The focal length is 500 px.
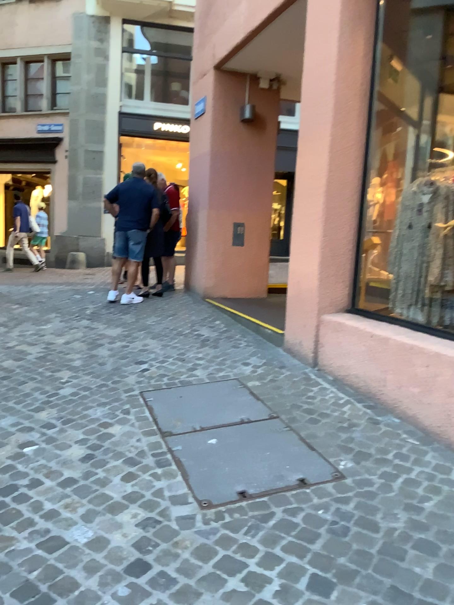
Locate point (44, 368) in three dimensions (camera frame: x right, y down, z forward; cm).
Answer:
(-137, 55, 380)

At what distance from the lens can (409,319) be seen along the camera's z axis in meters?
3.65

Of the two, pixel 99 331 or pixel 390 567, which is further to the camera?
pixel 99 331

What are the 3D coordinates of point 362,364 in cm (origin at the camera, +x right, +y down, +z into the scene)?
(91, 46, 337)

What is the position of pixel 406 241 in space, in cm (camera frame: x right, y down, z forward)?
(134, -41, 371)

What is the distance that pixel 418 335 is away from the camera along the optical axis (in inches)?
116

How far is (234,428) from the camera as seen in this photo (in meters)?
2.84

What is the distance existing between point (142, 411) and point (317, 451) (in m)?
1.10

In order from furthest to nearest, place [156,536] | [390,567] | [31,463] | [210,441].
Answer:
[210,441]
[31,463]
[156,536]
[390,567]

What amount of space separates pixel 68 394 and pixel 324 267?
2.07 m

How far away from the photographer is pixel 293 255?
409 cm

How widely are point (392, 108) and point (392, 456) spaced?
255 cm

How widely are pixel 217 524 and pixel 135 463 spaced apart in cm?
63

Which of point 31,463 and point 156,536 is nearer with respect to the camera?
point 156,536

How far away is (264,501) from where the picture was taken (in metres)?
2.14

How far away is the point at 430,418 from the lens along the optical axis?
8.93 ft

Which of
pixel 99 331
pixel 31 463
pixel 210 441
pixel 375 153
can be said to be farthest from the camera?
pixel 99 331

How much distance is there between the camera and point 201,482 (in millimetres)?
2277

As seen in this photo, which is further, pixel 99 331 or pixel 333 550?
pixel 99 331

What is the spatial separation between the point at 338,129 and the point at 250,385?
6.50 ft

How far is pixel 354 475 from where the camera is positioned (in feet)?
7.65

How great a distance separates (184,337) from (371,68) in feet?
8.65

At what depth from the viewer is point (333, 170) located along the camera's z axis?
3.76 m
